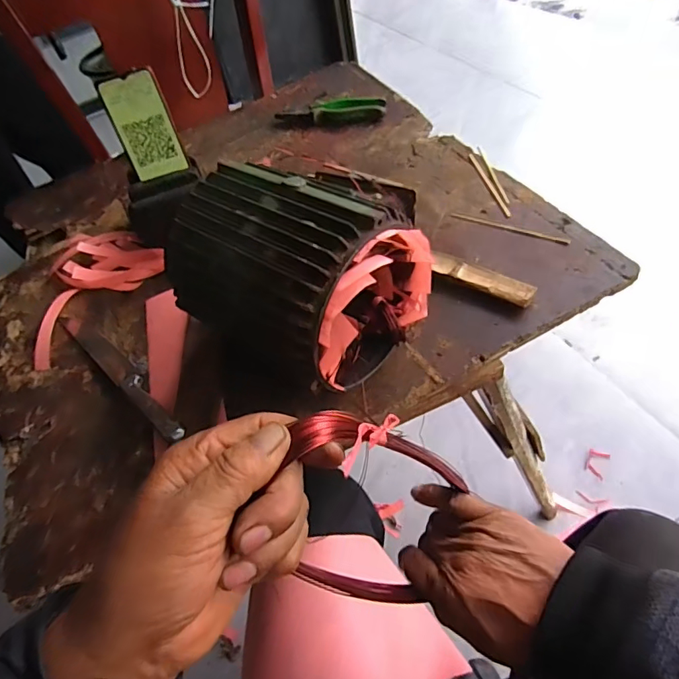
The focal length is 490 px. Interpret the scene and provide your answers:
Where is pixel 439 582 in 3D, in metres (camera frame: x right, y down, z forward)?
(0.068, 0.164, 0.329)

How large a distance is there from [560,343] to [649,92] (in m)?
1.538

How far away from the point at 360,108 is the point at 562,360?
769 mm

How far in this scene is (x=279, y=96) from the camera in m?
0.943

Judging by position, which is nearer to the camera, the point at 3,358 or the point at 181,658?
the point at 181,658

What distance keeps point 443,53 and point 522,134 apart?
0.874 m

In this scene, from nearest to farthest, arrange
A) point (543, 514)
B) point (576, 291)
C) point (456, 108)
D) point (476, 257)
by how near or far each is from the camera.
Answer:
point (576, 291)
point (476, 257)
point (543, 514)
point (456, 108)

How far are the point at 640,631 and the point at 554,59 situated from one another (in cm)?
268.6

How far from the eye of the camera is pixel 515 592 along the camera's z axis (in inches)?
12.11

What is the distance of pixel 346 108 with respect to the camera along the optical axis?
82.9 centimetres

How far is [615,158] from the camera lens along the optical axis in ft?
6.012

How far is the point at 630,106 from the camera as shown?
199.1 cm

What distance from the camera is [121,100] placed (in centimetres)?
65.5

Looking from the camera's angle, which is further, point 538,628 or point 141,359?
point 141,359

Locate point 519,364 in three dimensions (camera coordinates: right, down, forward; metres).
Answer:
(0.446, 0.062, 1.207)

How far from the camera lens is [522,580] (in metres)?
0.310

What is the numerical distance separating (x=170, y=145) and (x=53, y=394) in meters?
0.374

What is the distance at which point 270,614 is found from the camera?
474 millimetres

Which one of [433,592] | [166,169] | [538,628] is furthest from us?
[166,169]

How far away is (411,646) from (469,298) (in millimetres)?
389

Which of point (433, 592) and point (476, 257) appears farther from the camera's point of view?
point (476, 257)

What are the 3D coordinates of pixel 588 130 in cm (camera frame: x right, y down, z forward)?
(97.5, -82.2, 190.8)

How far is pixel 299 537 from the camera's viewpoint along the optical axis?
25.8cm
